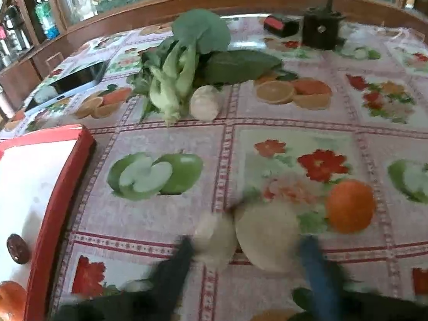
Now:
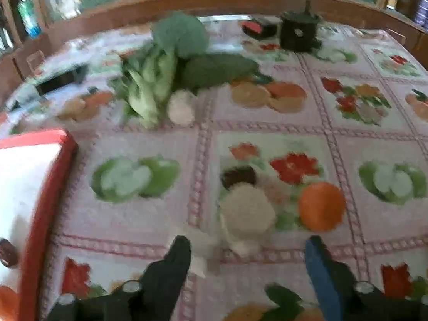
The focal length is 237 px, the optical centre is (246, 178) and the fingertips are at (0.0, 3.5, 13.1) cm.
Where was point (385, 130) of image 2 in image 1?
[412, 128]
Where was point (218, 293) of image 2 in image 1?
[243, 297]
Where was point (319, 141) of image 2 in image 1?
[347, 138]
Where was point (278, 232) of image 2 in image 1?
[306, 234]
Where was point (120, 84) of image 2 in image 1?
[140, 80]
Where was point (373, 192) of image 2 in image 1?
[402, 192]
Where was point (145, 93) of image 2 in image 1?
[166, 88]
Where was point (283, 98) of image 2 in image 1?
[309, 95]
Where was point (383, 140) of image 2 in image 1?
[410, 138]
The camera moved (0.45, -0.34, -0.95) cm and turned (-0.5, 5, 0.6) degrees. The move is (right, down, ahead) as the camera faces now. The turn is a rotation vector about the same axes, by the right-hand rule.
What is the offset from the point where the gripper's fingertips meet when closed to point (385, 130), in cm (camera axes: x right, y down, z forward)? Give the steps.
In image 1: (412, 128)
Lens distortion: too large to triangulate
Depth by eye ≈ 23.2 cm
Right of the camera ≈ 15.7 cm
Down from the camera ≈ -5.5 cm
From the fingertips = (right, down, depth) − fingertips = (15.7, -5.5, 23.2) − (0.0, 3.5, 13.1) = (15.7, -9.0, 10.1) cm
Is that point where the fingertips would close? no
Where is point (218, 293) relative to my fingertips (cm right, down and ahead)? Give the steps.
In image 1: (243, 297)
Lens distortion: too large to triangulate
Depth by eye ≈ 13.9 cm
Right of the camera ≈ -1.8 cm
Down from the camera ≈ 7.3 cm
From the fingertips = (right, down, depth) − fingertips = (-1.8, 7.3, 13.9) − (0.0, 3.5, 13.1) = (-1.8, 3.8, 0.8) cm
Is that point where the fingertips would close? no
